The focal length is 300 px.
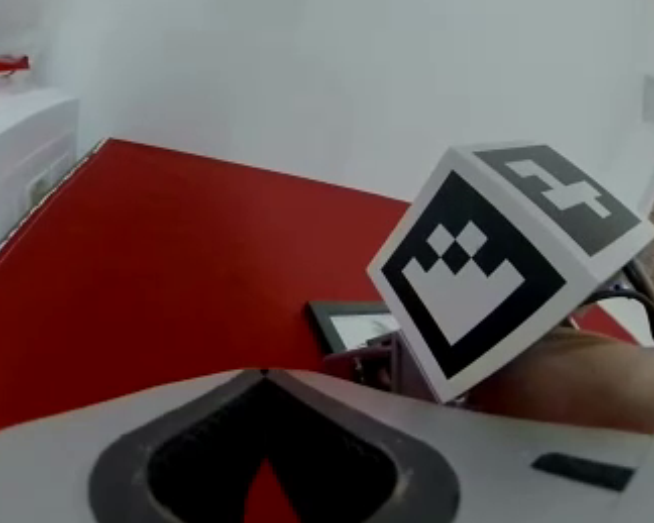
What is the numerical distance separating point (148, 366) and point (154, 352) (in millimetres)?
13

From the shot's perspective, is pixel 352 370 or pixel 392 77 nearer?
pixel 352 370

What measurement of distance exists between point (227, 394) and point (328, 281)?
27.3 cm

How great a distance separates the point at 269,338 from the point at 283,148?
0.460 metres

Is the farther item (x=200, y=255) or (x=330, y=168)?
(x=330, y=168)

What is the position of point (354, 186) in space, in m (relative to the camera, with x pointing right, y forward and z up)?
(0.068, 0.718, 0.176)

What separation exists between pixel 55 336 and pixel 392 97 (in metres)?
0.703

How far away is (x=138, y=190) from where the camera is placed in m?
0.352

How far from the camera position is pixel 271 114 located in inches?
21.65

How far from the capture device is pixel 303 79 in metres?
0.531

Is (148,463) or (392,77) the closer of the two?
(148,463)

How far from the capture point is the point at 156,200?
1.151ft

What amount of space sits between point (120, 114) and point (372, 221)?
1.715ft

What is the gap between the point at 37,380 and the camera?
0.433 feet

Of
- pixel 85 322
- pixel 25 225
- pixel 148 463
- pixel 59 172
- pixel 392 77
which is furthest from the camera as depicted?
pixel 392 77

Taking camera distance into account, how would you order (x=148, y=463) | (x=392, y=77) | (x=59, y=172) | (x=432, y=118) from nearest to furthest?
(x=148, y=463) → (x=59, y=172) → (x=392, y=77) → (x=432, y=118)

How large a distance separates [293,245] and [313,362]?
0.599 ft

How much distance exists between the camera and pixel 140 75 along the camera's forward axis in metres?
0.415

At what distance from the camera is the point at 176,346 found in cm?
20.6

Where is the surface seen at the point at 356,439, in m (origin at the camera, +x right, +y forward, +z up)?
(0.009, 0.074, -0.045)

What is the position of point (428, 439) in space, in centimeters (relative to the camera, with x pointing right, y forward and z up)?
(2.7, 7.4, -4.5)

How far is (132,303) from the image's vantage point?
0.216 meters

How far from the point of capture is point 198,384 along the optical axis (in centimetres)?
9.4
